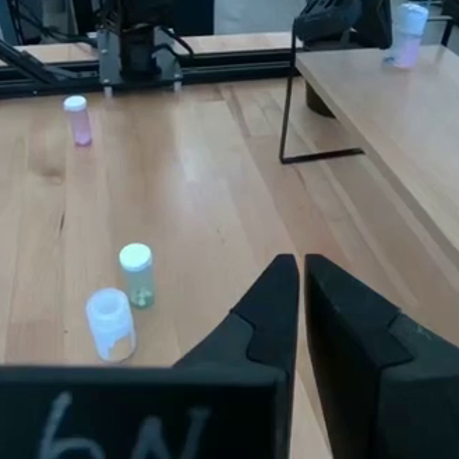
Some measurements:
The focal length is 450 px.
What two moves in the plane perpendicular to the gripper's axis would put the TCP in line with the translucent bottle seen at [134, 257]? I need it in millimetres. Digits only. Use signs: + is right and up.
(-112, -121)
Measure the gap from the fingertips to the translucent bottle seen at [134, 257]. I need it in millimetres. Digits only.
298
